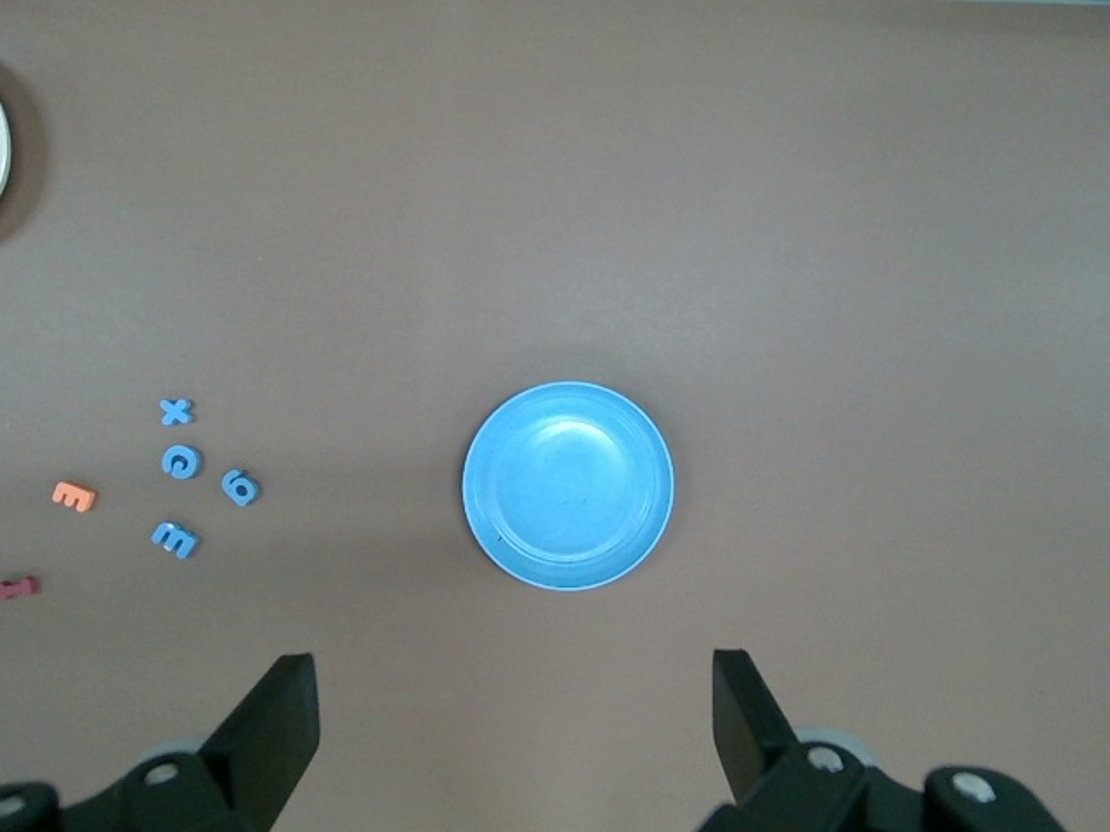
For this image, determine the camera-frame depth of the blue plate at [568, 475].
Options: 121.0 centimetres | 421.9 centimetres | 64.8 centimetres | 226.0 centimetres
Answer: 64.8 centimetres
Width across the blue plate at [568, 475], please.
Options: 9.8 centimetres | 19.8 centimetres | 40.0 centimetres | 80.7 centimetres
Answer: 19.8 centimetres
